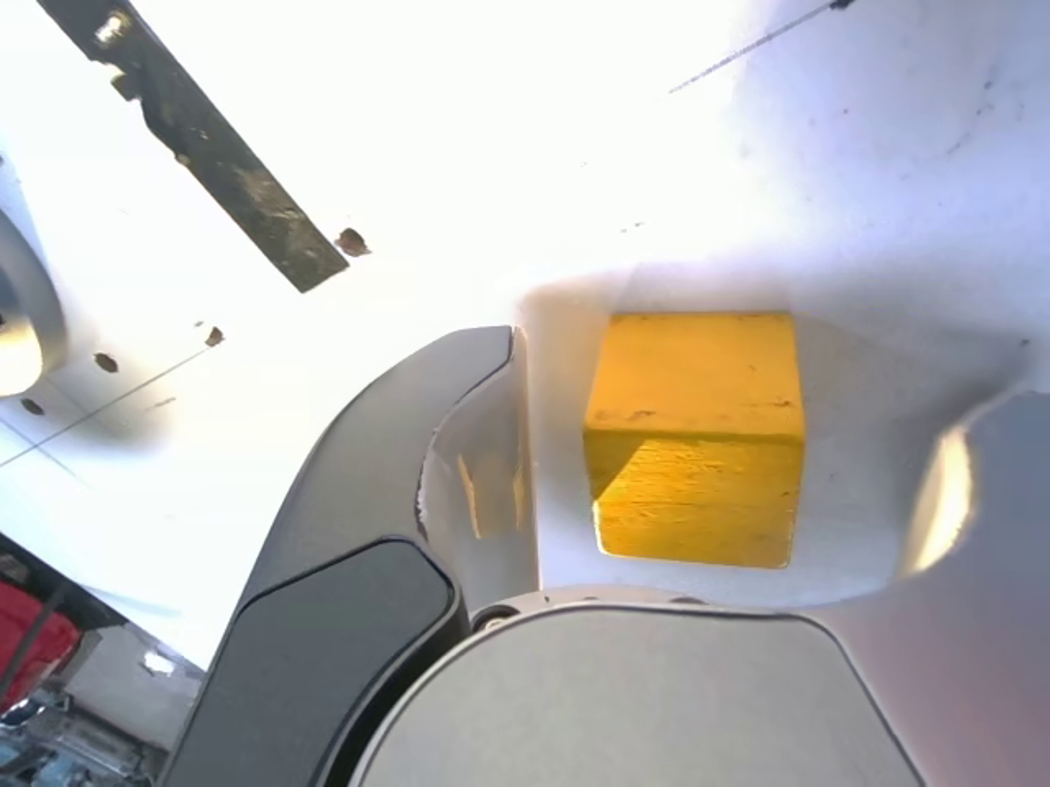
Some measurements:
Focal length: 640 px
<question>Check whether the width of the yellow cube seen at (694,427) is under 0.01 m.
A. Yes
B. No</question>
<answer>B</answer>
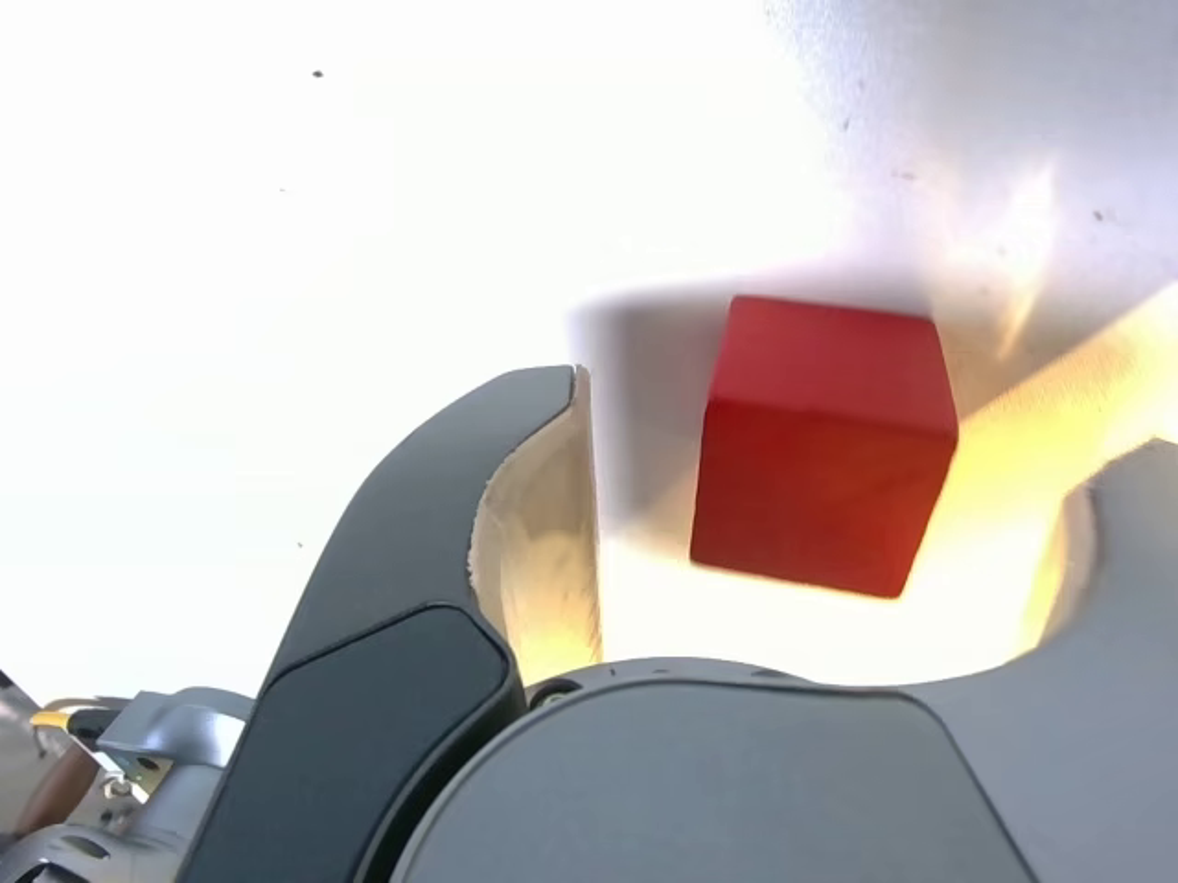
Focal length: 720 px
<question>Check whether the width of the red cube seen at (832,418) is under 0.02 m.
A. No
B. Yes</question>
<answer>A</answer>
